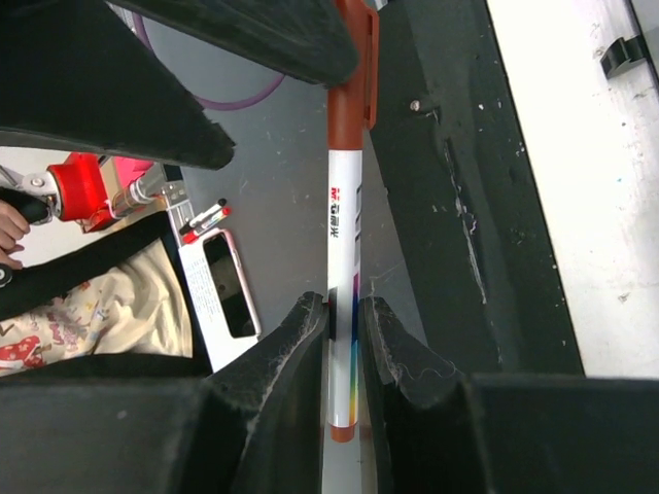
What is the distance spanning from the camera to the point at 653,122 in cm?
25.3

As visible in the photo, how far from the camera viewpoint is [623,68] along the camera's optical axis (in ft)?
0.813

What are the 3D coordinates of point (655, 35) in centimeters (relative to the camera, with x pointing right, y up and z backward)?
(18.6, 12.1, -24.3)

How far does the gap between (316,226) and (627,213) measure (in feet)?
0.984

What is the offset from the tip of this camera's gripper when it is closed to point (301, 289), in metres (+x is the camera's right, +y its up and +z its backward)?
(-0.038, -0.033, -0.388)

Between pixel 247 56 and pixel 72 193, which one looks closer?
pixel 247 56

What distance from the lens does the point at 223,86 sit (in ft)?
1.843

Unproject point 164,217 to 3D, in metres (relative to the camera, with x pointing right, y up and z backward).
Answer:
(-0.387, 0.069, -1.069)

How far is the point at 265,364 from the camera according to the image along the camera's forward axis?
83mm

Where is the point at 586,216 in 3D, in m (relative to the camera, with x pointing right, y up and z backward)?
(0.173, 0.020, -0.291)

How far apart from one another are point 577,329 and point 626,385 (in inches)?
12.81

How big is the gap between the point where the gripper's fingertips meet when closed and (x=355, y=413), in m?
0.040

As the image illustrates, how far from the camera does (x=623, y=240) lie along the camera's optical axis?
0.912 feet

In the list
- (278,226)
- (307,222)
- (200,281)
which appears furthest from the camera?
(200,281)

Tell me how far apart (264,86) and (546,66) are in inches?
12.35

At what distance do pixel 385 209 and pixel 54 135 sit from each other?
314 millimetres

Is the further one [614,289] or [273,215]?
[273,215]

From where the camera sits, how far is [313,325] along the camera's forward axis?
0.353ft

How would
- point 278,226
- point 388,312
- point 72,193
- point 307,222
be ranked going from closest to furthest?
point 388,312, point 307,222, point 278,226, point 72,193

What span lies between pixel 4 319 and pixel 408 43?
97.7 centimetres

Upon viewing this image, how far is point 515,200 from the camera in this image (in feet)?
1.068

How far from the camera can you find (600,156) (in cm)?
27.8

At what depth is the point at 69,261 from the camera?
0.983m

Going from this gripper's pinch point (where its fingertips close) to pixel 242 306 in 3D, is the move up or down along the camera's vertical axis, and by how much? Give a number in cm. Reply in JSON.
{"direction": "down", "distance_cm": 6.5}

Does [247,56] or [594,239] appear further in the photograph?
[594,239]

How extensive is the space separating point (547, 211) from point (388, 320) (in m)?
0.247

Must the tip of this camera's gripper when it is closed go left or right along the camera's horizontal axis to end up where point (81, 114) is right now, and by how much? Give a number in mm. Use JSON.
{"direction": "left", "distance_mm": 75}
